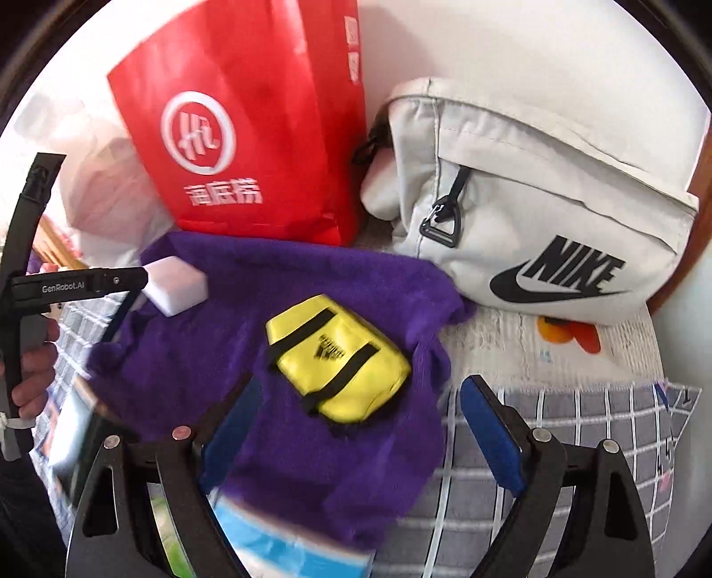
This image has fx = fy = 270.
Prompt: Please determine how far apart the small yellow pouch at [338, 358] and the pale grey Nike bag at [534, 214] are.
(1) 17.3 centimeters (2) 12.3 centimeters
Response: 1

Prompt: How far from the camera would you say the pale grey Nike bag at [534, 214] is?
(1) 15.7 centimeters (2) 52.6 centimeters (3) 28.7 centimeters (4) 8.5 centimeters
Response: 1

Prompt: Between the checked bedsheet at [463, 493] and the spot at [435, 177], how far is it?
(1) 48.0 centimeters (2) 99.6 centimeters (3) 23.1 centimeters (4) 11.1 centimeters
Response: 3

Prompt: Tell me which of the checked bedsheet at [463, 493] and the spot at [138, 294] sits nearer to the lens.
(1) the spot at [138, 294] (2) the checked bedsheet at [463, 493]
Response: 2

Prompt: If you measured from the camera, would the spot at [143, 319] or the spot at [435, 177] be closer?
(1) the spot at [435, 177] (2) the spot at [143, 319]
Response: 1

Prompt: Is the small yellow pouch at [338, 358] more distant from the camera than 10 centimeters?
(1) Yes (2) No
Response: 1

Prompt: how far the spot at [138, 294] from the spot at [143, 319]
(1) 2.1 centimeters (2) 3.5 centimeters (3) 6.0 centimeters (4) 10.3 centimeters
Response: 2

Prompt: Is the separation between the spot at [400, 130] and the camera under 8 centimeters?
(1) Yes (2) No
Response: 2

